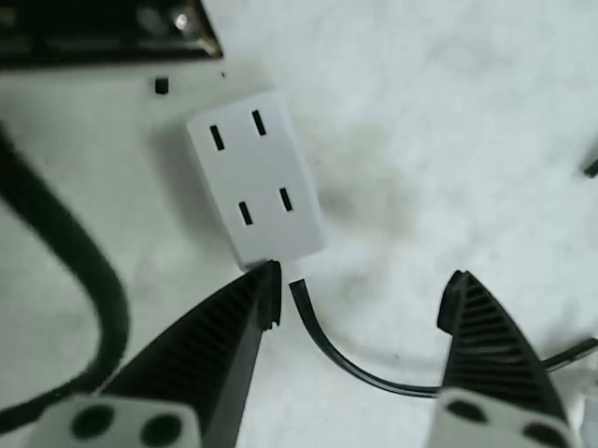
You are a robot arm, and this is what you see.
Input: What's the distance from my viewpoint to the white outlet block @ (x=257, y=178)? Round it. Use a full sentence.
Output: In camera coordinates, the white outlet block @ (x=257, y=178) has a depth of 12cm.
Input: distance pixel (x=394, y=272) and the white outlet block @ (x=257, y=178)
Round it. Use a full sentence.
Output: The vector from pixel (x=394, y=272) to the white outlet block @ (x=257, y=178) has a length of 6cm.
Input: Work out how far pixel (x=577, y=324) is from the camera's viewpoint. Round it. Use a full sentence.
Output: In this image, the depth of pixel (x=577, y=324) is roughly 15cm.
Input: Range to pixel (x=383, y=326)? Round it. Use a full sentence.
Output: In this image, the depth of pixel (x=383, y=326) is roughly 15cm.
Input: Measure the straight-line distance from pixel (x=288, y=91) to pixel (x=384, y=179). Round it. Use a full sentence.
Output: The vector from pixel (x=288, y=91) to pixel (x=384, y=179) has a length of 4cm.
